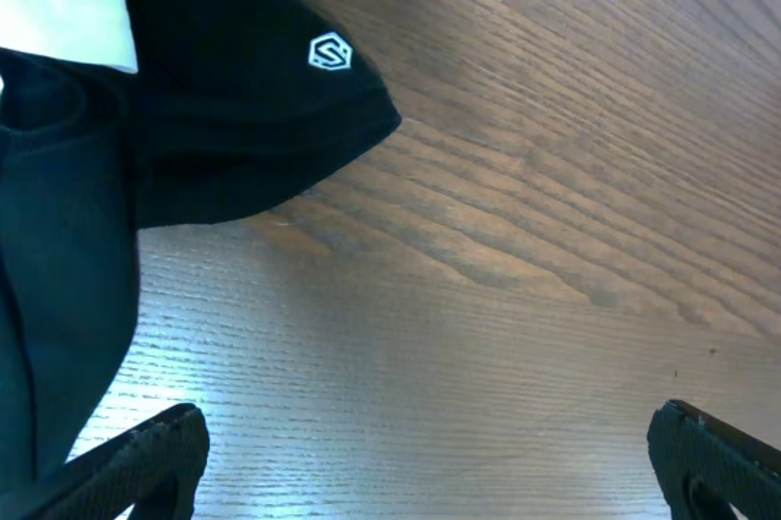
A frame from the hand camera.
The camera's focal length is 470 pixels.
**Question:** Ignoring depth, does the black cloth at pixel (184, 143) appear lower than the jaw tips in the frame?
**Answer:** no

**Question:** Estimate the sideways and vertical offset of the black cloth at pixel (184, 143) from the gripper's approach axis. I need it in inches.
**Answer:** 3.5 inches to the left; 1.4 inches up

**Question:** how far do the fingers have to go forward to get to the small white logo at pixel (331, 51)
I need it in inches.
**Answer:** ~5.5 inches

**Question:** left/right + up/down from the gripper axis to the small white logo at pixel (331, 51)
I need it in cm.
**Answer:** 4.0 centimetres to the left; 6.5 centimetres up

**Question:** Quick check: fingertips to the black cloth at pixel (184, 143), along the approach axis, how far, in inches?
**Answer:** ~3.9 inches

